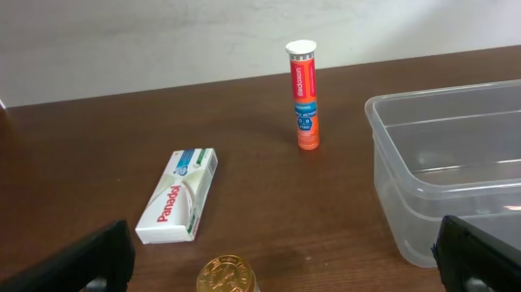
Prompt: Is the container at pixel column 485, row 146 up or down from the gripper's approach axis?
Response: Down.

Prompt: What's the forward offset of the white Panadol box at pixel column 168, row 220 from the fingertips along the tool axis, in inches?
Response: About 6.0 inches.

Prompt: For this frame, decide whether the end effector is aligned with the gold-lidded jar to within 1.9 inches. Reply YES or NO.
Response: NO.

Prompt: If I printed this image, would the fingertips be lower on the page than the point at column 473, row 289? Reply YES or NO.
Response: NO.

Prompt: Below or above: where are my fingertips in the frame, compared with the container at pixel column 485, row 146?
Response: Below.

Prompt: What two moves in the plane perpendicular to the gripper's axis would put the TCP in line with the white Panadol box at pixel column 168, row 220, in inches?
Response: Left by 4.4 inches, down by 5.5 inches.

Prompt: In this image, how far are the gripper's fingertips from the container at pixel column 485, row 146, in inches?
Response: About 12.9 inches.

